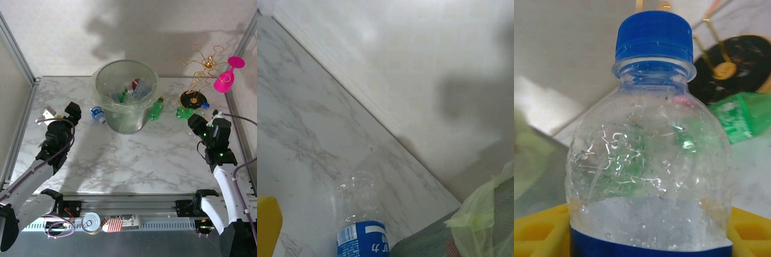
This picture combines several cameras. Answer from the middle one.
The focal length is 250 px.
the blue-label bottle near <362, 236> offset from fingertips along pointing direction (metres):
0.126
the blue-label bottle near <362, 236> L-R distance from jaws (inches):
2.0 left
